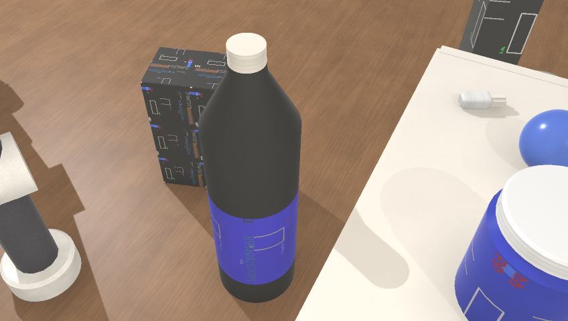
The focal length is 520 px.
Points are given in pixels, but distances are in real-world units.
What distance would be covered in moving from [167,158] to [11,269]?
0.214 m

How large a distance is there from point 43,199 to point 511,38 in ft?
2.166

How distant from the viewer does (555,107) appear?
0.506 meters

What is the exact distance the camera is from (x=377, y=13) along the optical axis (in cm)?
100.0

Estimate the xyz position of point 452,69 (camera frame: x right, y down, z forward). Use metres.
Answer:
(0.177, -0.095, 0.546)

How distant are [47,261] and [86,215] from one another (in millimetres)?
107

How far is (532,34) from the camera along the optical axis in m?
0.957

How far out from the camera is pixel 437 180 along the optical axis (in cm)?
43.9

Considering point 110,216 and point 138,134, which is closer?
point 110,216

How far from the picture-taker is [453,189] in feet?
1.417

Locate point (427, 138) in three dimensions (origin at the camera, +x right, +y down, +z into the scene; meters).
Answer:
(0.131, -0.021, 0.474)

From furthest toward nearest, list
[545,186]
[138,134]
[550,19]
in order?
1. [550,19]
2. [138,134]
3. [545,186]

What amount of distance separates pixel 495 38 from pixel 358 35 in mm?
292

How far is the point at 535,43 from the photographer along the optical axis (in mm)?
936

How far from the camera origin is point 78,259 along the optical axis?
1.962 feet

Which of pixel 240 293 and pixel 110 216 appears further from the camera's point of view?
pixel 110 216

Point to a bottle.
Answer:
[252, 173]

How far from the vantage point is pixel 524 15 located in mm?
678
